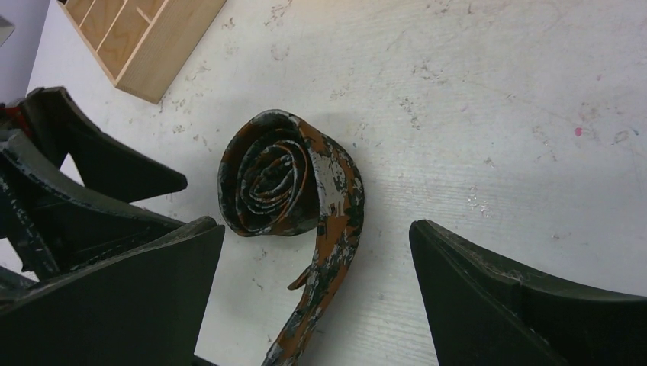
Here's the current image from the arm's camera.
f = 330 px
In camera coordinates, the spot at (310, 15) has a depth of 0.321 m.
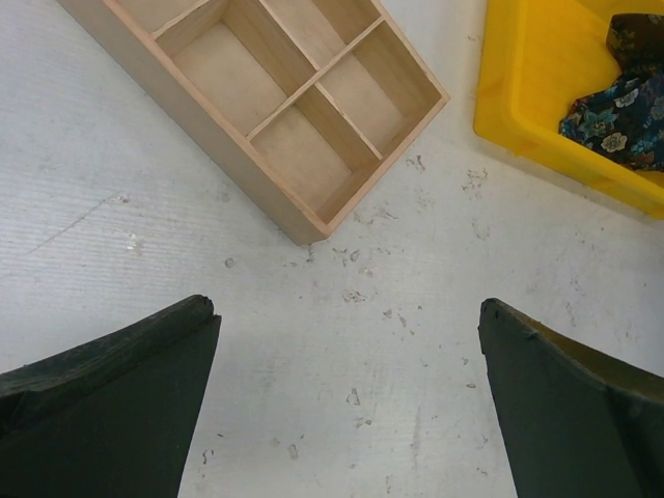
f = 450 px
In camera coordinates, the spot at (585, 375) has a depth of 0.079 m.
